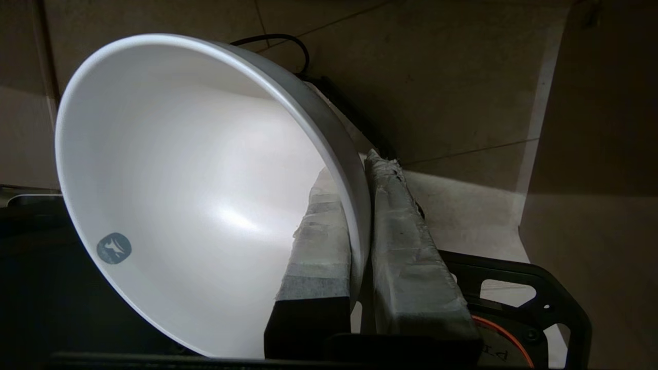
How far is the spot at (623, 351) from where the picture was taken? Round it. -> About 11 inches
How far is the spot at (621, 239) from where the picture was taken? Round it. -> About 12 inches
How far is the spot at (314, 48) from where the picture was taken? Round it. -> About 28 inches
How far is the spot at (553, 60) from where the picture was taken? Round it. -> About 24 inches
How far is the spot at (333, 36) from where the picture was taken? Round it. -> About 28 inches
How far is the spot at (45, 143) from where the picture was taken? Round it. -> About 41 inches
